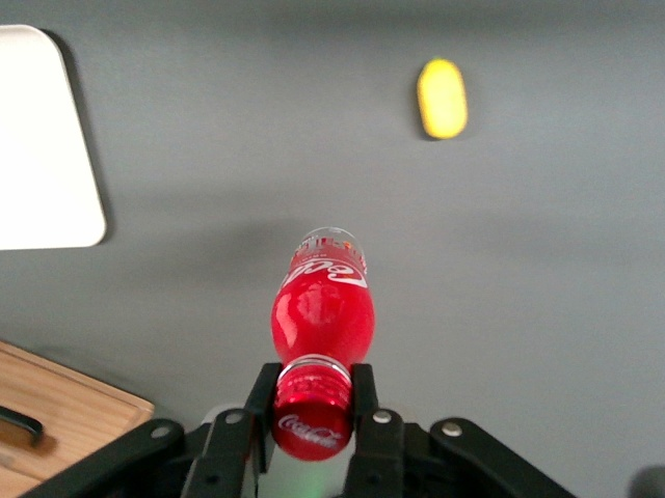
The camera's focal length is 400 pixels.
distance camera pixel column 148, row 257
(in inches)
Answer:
approx. 21.6 inches
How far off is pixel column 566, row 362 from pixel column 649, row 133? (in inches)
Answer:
approx. 13.3 inches
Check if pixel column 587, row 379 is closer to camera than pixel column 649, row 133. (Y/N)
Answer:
N
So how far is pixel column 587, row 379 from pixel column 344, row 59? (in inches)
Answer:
approx. 23.1 inches
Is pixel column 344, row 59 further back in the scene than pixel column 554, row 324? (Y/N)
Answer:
N
